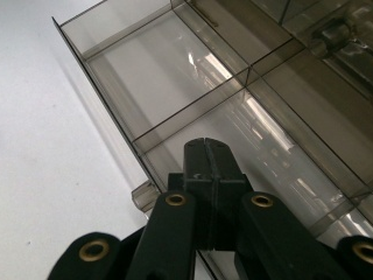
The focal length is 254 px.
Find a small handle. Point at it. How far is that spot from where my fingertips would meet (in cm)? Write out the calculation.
Where the fingertips would meet: pixel (199, 154), depth: about 11.2 cm
Small handle: pixel (144, 195), depth: about 12.2 cm
Ahead = object depth - fingertip depth = 12.2 - 11.2 = 1.0 cm
Right of the fingertips: about -2.6 cm
Down from the fingertips: about 2.0 cm
Distance = sqrt(ahead^2 + right^2 + down^2) = sqrt(1.0^2 + (-2.6)^2 + 2.0^2) = 3.4 cm
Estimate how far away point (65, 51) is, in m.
0.162
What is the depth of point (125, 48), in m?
0.158
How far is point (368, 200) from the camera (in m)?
0.110
